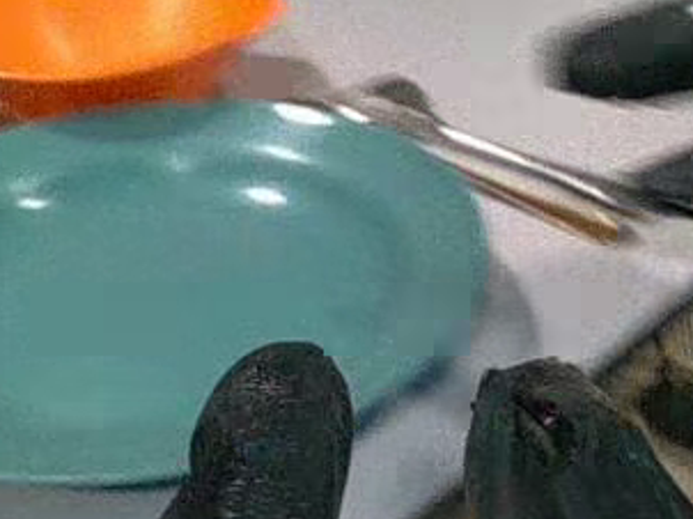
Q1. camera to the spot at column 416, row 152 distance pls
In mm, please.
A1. around 363mm

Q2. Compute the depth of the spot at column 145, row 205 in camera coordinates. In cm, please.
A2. around 37.8cm

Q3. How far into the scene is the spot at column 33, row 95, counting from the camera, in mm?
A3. around 392mm

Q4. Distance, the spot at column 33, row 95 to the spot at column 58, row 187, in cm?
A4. around 4.4cm

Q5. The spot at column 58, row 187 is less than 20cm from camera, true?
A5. no

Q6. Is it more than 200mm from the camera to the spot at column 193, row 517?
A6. no

